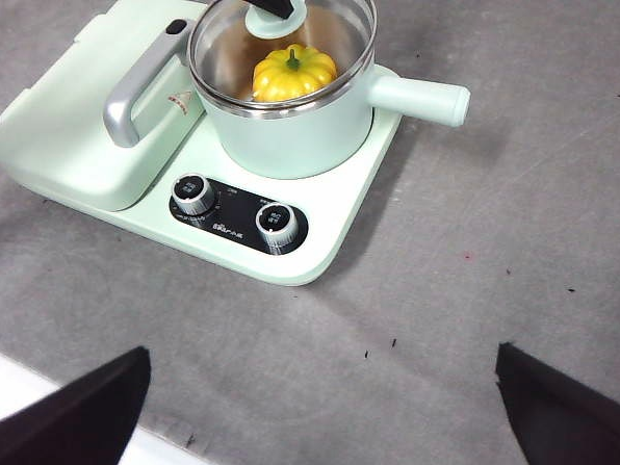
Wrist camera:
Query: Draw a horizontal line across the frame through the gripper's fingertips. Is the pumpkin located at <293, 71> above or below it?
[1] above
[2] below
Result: 1
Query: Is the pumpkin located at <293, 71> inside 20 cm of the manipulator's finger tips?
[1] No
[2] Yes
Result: 1
